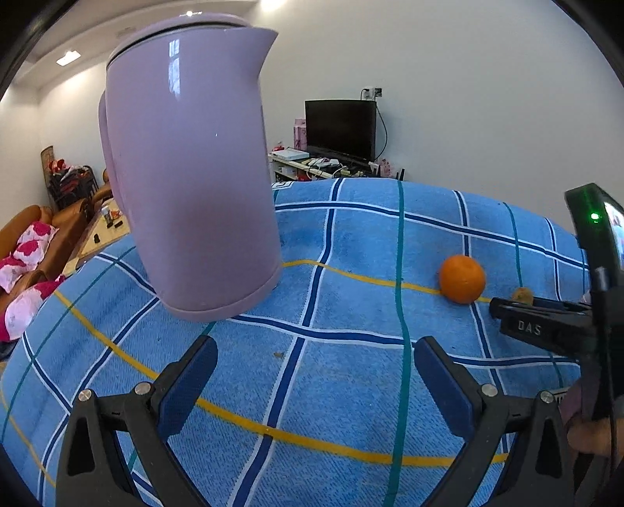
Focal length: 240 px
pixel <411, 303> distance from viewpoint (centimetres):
19.7
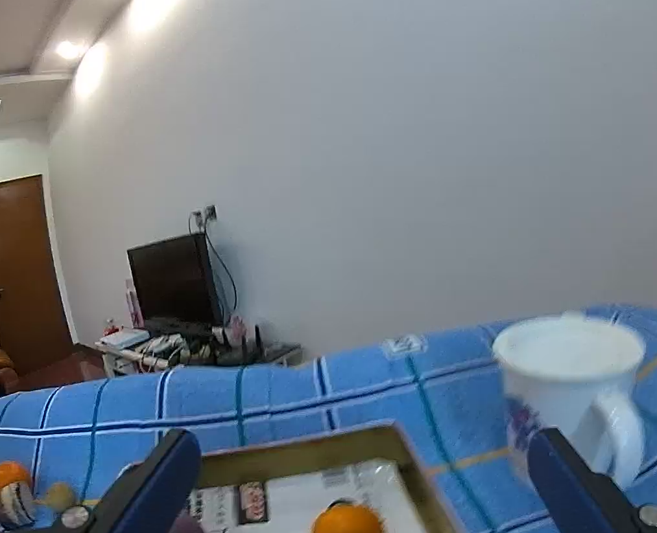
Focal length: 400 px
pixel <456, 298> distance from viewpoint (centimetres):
119.2
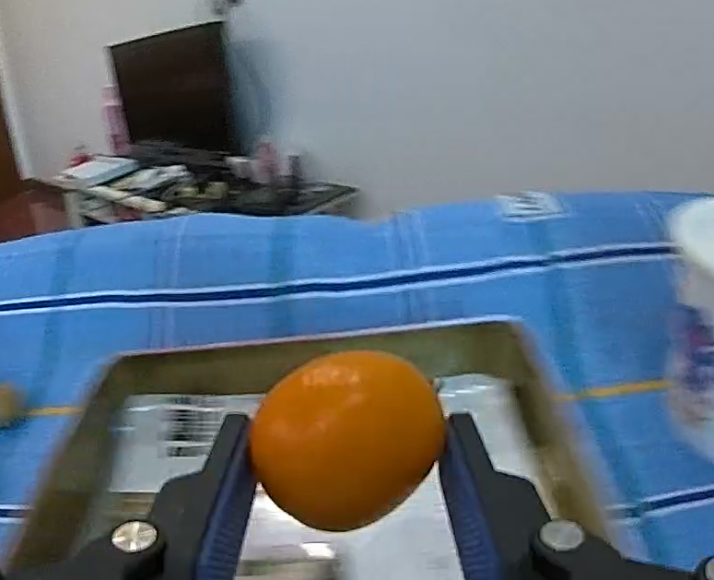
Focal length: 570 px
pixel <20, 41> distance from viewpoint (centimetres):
312.8
